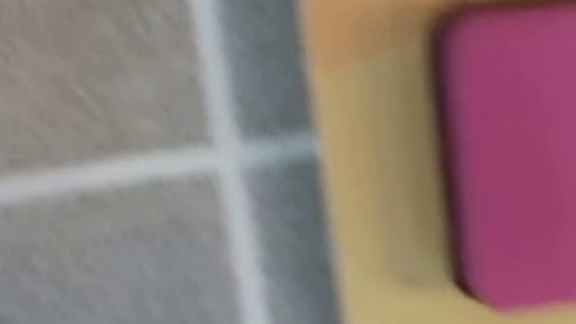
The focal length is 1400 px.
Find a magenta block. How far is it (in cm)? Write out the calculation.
Position in the image: (549, 86)
Opposite edges: (542, 0), (572, 301)
Span in pixels = sqrt((572 - 542)^2 + (301 - 0)^2) = 302 px
True span ≈ 3.4 cm
Distance = focal length * true span / span in pixels = 1400 * 3.4 / 302 = 15.8 cm
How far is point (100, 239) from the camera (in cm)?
16.2
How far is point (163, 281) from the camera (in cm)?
16.5
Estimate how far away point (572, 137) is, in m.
0.153
